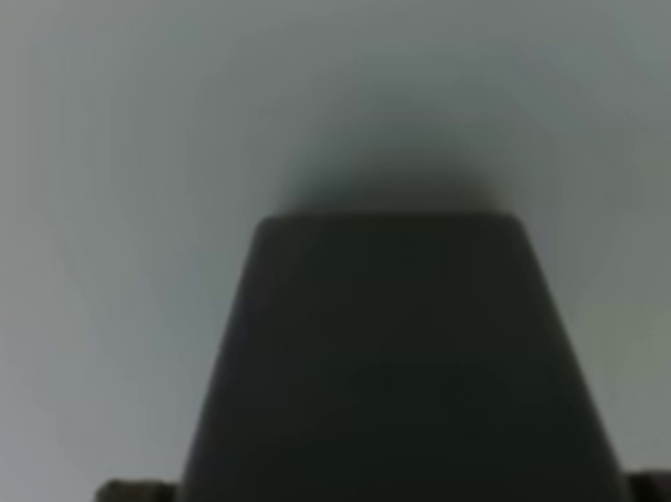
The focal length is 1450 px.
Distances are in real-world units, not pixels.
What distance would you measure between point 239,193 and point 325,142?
0.01 metres

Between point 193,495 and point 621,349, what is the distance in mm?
98

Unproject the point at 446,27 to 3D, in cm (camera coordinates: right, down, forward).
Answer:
(1.3, -2.7, 17.3)

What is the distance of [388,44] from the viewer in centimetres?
17.3

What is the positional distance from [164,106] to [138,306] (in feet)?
0.08

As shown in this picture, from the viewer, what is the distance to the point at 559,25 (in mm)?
172

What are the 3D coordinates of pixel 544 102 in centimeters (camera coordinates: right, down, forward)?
(2.5, -1.8, 17.5)

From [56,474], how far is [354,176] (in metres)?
0.05

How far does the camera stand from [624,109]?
175mm

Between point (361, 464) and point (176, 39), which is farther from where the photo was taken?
point (176, 39)

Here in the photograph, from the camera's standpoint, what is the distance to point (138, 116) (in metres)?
0.18

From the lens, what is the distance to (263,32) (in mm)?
173

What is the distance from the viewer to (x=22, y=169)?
0.18m

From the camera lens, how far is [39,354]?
18.4 cm

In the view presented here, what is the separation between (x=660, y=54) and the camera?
17.3 cm

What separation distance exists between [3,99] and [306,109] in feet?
0.12

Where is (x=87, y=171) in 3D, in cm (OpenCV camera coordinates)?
(-3.0, -1.0, 17.8)

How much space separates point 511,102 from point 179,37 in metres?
0.04

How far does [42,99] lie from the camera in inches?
6.91

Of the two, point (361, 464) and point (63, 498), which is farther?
point (63, 498)
